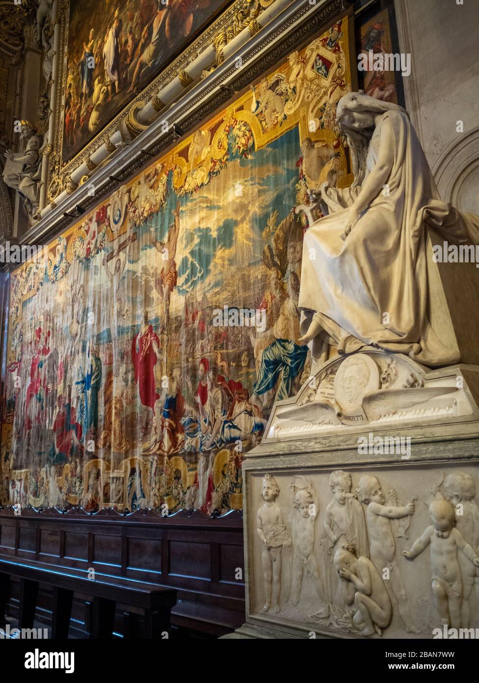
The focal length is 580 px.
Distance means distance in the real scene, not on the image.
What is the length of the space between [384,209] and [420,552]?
210 cm

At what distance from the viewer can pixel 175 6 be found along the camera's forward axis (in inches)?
346

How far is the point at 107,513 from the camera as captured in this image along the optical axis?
802cm

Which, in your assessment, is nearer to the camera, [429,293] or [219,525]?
[429,293]

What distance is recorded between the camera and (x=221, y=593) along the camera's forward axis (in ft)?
19.4

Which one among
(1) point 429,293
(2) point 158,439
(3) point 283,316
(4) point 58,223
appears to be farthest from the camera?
(4) point 58,223

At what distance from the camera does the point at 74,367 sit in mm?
9625

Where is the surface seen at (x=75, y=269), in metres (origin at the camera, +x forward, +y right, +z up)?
(10.20, -2.86, 1.26)

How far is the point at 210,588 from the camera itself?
6.05 meters

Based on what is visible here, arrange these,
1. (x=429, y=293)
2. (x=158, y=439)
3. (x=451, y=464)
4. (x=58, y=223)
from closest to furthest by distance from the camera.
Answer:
(x=451, y=464)
(x=429, y=293)
(x=158, y=439)
(x=58, y=223)

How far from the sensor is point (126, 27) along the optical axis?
33.1ft

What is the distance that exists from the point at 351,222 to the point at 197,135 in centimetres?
460

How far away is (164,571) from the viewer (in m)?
6.77

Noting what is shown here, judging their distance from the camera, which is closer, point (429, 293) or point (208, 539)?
point (429, 293)

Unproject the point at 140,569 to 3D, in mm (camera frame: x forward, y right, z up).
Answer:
(7164, -1216, -2796)

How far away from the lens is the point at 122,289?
870 cm

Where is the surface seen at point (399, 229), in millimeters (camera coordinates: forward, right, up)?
(3746, 1026, 719)

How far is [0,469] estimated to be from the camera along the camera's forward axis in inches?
458

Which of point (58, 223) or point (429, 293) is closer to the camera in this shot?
point (429, 293)

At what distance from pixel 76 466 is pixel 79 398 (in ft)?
3.52

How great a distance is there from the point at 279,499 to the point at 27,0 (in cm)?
1482

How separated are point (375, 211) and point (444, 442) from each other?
1623 millimetres

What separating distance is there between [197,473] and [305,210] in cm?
325
